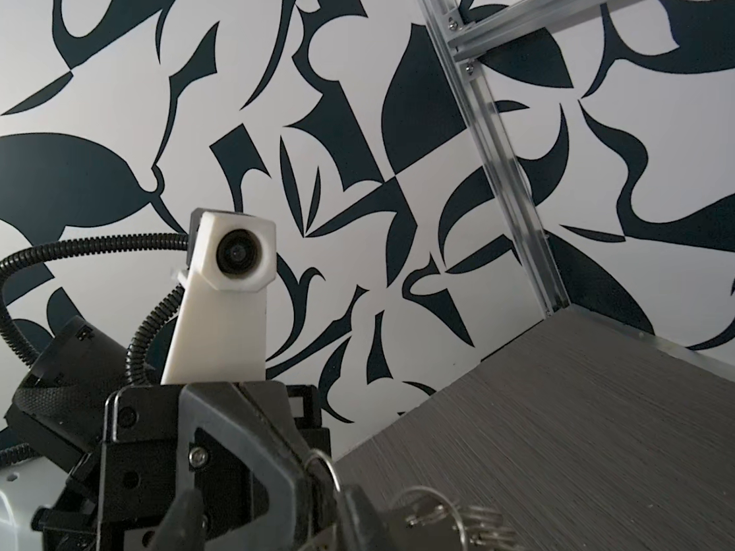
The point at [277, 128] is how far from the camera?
Approximately 23.8 inches.

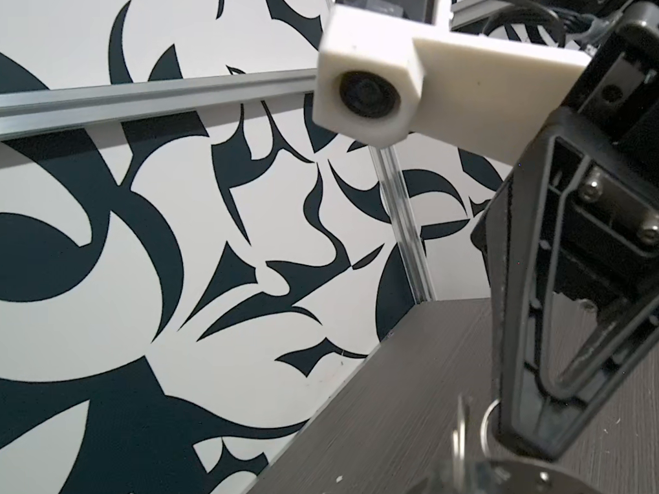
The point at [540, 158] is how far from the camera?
Approximately 4.4 inches.

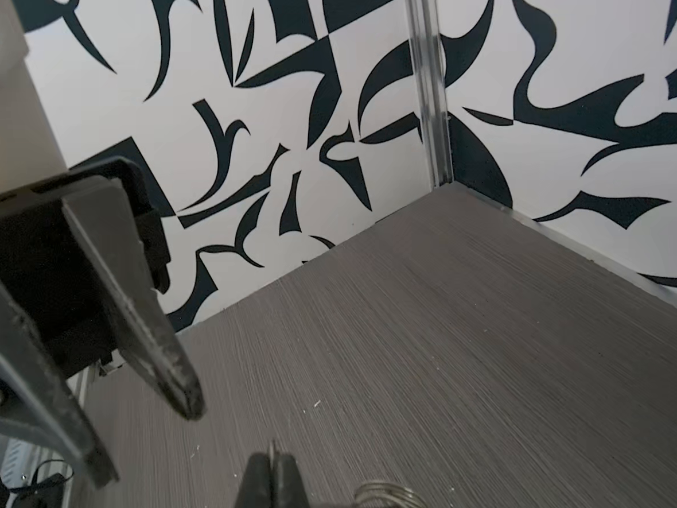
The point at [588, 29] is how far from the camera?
Approximately 17.5 inches.

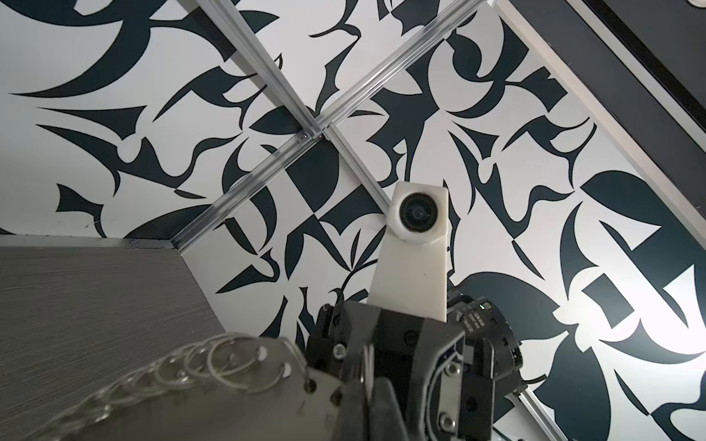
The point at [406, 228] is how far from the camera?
Approximately 7.5 inches.

